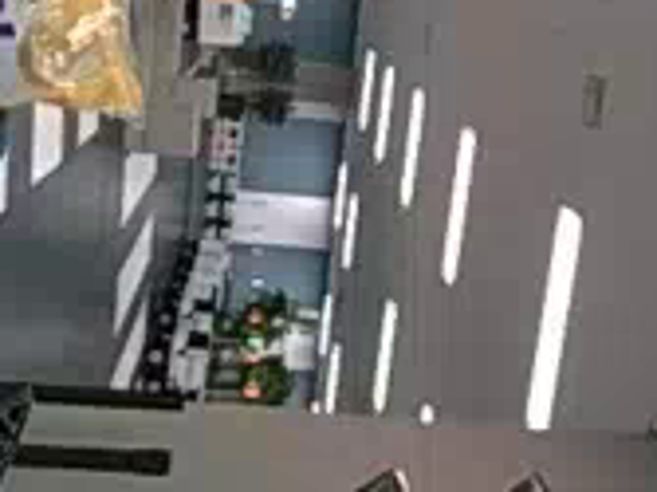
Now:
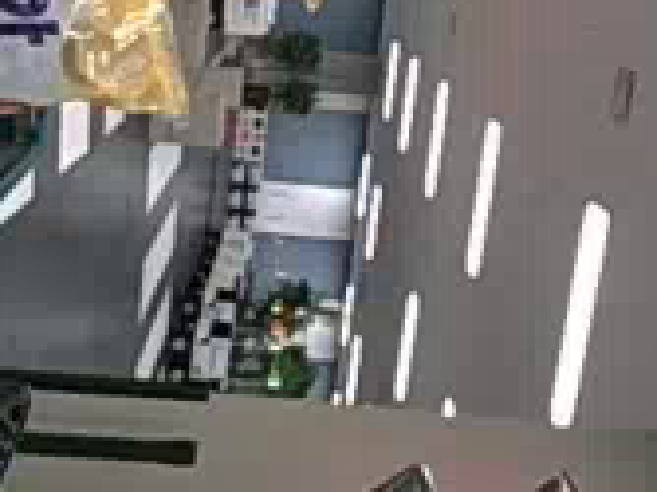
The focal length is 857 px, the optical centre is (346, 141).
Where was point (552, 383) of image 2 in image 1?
[528, 388]
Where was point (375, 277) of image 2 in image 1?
[353, 286]
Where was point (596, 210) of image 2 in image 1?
[568, 216]
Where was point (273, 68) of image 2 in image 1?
[248, 78]
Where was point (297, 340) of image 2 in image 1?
[274, 350]
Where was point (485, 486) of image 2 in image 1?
[460, 489]
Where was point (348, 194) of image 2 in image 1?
[325, 203]
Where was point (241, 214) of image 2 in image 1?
[218, 224]
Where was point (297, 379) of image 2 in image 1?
[274, 389]
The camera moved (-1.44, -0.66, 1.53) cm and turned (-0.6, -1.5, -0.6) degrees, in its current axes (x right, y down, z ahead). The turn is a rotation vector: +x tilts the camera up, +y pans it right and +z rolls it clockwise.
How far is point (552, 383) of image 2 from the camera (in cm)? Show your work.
Match in image 1: (528, 388)
Lens distortion: small
Corrected for the turn = (528, 388) rotated by (0.6, 1.5, 0.6) degrees = (548, 382)
Disparity in x = 548 - 552 = -4 px, too small to triangulate
Depth ≈ 473.2 cm
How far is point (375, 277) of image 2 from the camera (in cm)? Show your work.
Match in image 1: (353, 286)
Lens distortion: small
Corrected for the turn = (353, 286) rotated by (0.6, 1.5, 0.6) degrees = (374, 277)
Disparity in x = 374 - 375 = -1 px, too small to triangulate
Depth ≈ 1103.7 cm
